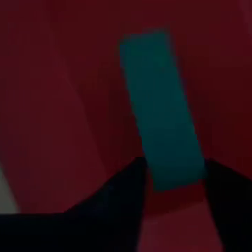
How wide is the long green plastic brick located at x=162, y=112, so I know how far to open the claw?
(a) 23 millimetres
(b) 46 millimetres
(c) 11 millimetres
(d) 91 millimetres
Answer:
a
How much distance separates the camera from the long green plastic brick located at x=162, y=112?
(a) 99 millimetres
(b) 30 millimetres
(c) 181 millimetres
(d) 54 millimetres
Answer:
a
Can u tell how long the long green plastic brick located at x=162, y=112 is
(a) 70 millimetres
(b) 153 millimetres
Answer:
a
